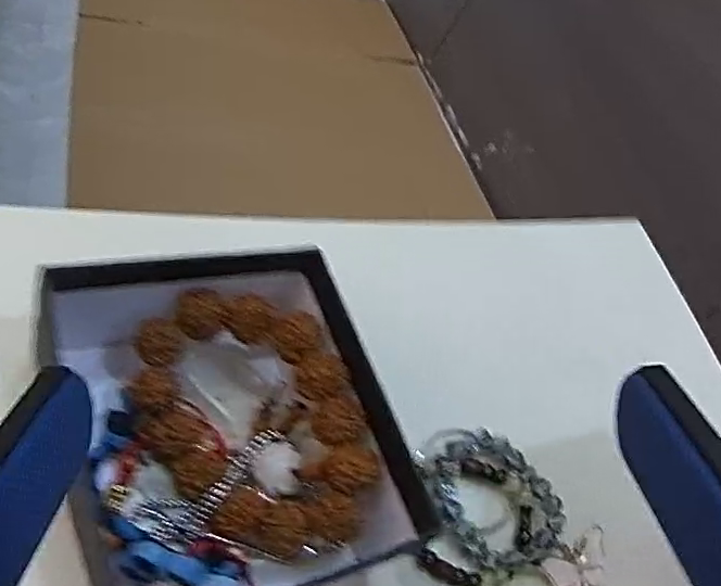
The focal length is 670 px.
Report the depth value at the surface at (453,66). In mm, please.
Approximately 1201 mm.
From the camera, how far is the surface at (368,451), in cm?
Approximately 22.3 cm.
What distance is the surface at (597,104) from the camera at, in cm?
Approximately 90.7 cm.
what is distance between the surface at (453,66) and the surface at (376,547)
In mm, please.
Approximately 1115 mm.
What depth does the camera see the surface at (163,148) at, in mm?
Approximately 910 mm.
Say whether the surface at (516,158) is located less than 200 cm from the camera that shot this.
Yep.
